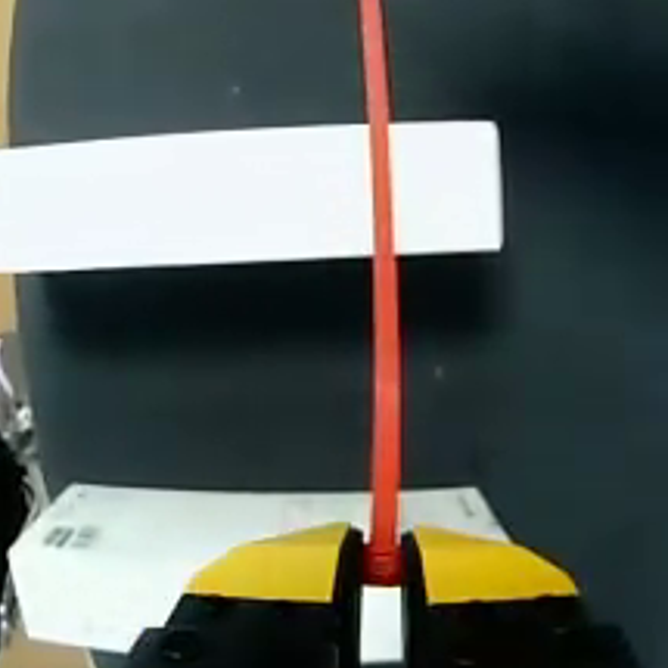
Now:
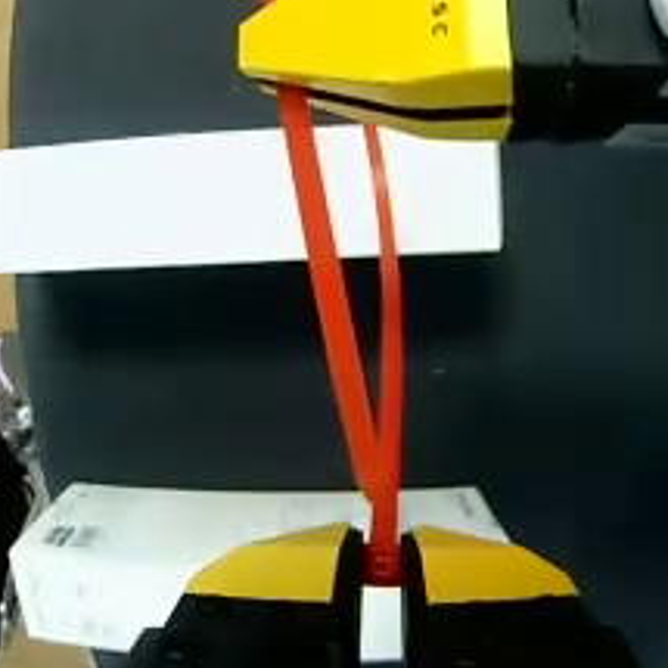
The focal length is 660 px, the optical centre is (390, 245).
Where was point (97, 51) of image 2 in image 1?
[96, 51]
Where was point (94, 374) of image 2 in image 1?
[93, 375]
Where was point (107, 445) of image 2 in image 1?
[106, 446]
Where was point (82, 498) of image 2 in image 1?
[81, 499]
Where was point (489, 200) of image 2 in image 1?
[489, 201]
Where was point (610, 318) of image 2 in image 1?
[609, 318]
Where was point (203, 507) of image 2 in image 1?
[201, 508]
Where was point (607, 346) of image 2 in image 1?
[606, 346]
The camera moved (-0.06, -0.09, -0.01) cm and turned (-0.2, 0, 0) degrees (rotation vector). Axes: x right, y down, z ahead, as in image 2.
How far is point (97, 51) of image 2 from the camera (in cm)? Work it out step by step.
In image 1: (96, 51)
Lens distortion: too large to triangulate
Depth by eye ≈ 39.3 cm
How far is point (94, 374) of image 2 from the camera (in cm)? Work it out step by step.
In image 1: (93, 375)
Lens distortion: too large to triangulate
Depth by eye ≈ 39.6 cm
